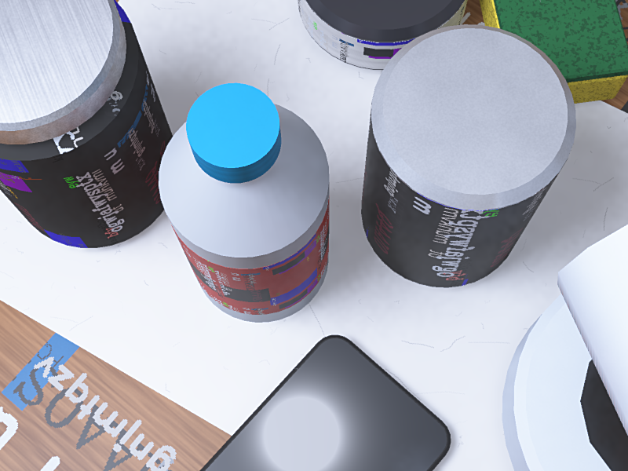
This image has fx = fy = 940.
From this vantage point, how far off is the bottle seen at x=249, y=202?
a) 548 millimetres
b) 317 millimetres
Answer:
b
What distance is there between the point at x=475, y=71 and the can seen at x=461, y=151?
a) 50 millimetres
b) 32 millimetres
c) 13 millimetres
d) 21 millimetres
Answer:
b
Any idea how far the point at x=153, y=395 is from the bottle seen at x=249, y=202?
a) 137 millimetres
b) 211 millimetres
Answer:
a
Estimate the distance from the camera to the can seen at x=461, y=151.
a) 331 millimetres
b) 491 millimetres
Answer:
a
